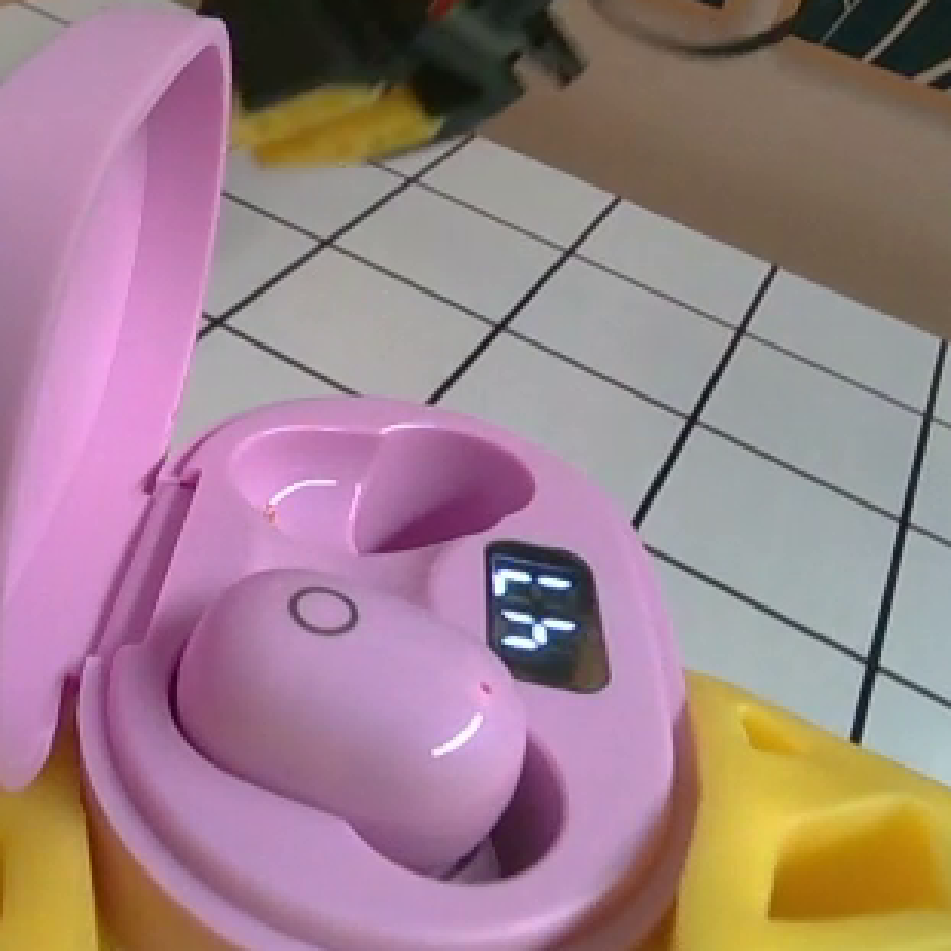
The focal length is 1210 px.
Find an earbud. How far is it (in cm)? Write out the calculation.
Pixel: (325, 689)
Endpoints: (198, 622), (511, 789)
Apparent size = √((511 − 198)² + (789 − 622)²) = 355 px
True size ≈ 2.1 cm
Depth = focal length × true size / apparent size = 1210 × 2.1 / 355 = 7.2 cm
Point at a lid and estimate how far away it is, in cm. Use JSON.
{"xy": [41, 313], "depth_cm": 5.6}
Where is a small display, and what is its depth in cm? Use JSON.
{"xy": [542, 606], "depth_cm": 8.6}
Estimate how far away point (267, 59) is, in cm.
32.9
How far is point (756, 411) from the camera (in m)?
0.577
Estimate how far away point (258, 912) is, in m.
0.062
